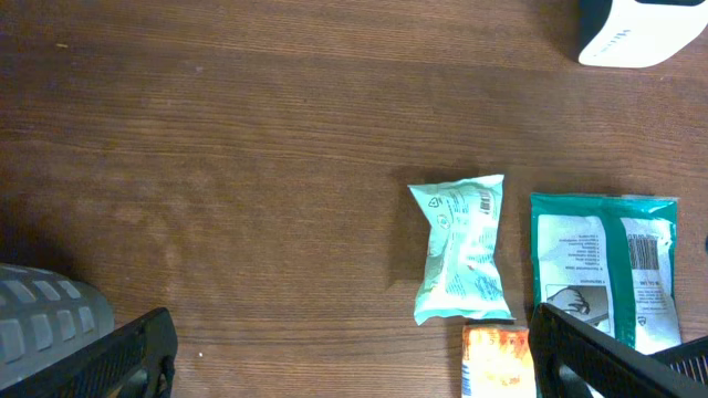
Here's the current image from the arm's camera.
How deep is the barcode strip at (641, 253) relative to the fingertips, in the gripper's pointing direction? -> Roughly 19.7cm.
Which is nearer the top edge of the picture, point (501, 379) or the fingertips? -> The fingertips are nearer the top of the picture than point (501, 379).
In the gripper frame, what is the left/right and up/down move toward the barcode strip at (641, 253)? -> Move the gripper 25.9cm right and 11.3cm down.
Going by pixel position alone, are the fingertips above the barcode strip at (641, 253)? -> No.
